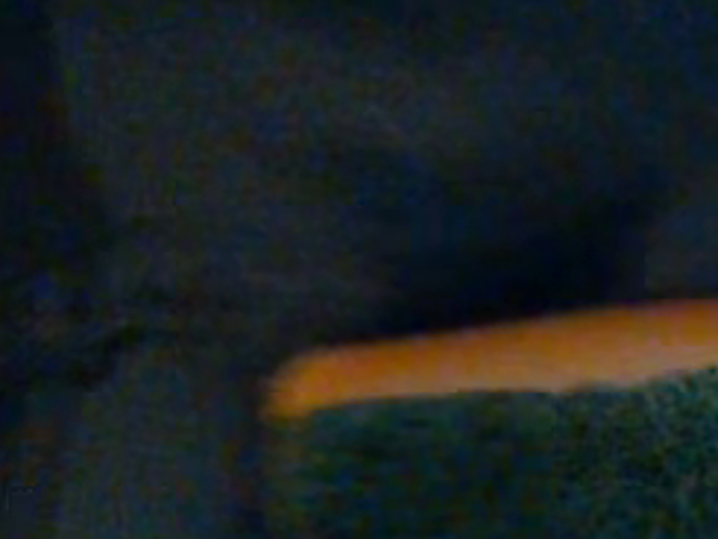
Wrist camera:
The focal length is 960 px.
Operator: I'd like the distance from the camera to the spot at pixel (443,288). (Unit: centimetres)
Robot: 10.8
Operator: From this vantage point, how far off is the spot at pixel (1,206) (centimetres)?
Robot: 11.7
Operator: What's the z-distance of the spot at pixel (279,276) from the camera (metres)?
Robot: 0.111
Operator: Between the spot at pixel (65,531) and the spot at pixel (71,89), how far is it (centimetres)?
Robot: 5.0
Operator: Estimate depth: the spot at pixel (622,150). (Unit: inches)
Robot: 4.1
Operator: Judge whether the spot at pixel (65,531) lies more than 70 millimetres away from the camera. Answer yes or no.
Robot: yes
